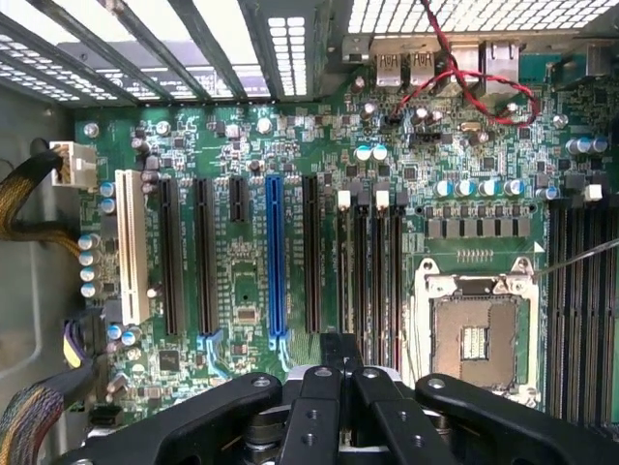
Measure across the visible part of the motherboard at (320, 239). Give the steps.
True size ≈ 27.7 cm
Edge pixels: (82, 247), (566, 231)
Size in the image = √((566 − 82)² + (247 − 231)²) = 484 px
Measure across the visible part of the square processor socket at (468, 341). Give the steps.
True size ≈ 4.7 cm
Edge pixels: (434, 341), (514, 343)
Size in the image = √((514 − 434)² + (343 − 341)²) = 80 px
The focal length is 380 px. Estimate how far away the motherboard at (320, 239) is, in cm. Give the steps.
Distance from the camera = focal length × true size / size in the image = 380 × 27.7 / 484 = 21.7 cm
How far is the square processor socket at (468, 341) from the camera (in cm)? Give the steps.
Distance from the camera = focal length × true size / size in the image = 380 × 4.7 / 80 = 22.3 cm
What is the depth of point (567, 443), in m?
0.077
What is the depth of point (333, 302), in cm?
22.4
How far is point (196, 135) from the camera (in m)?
0.219
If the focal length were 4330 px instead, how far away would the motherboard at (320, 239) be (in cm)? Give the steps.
Distance from the camera = focal length × true size / size in the image = 4330 × 27.7 / 484 = 247.8 cm
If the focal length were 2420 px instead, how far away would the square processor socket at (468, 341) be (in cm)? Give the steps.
Distance from the camera = focal length × true size / size in the image = 2420 × 4.7 / 80 = 142.2 cm
